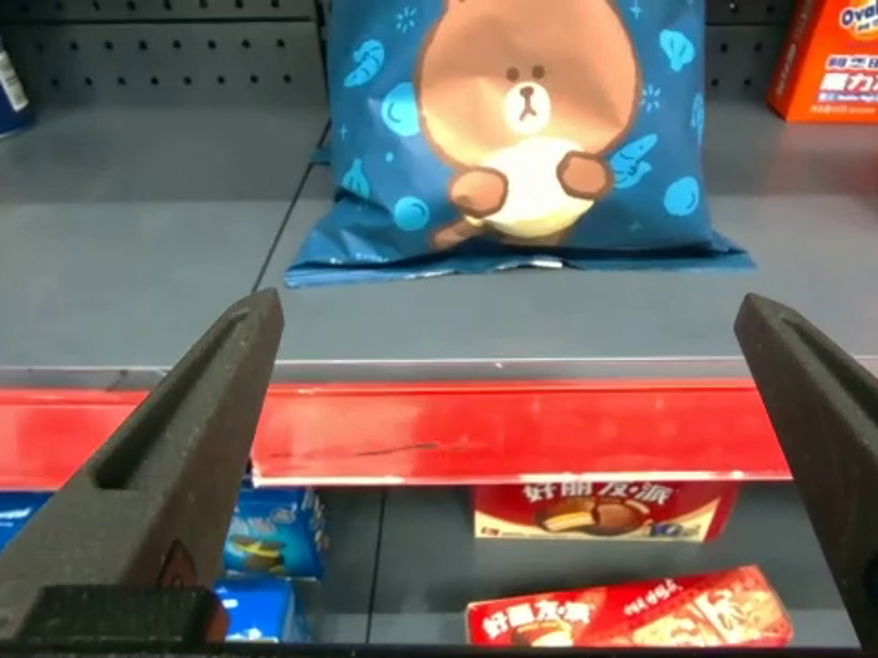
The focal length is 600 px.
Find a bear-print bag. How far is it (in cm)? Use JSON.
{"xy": [520, 103], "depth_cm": 22.8}
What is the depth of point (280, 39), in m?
0.432
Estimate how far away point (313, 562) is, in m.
0.562
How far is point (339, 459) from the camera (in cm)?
23.1
